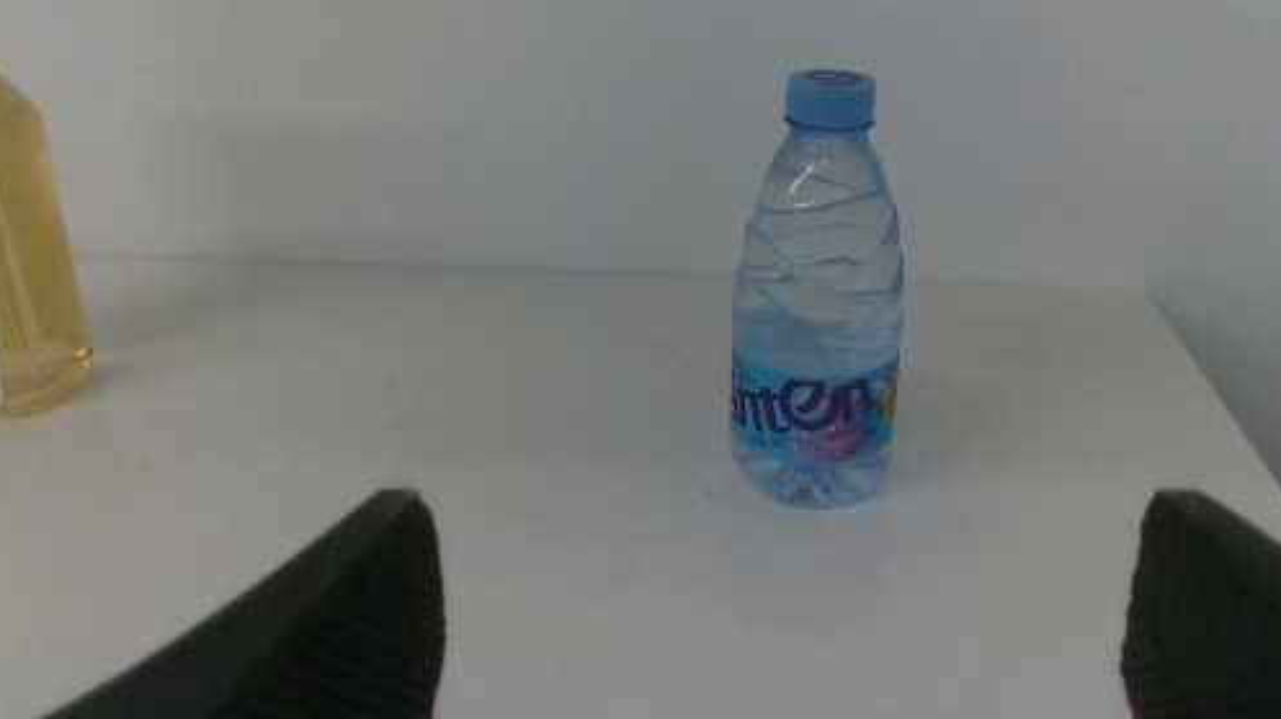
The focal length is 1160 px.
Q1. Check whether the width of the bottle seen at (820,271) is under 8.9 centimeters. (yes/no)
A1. Yes

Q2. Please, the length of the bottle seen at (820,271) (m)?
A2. 0.167 meters

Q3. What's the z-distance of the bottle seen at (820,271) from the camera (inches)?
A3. 16.9 inches

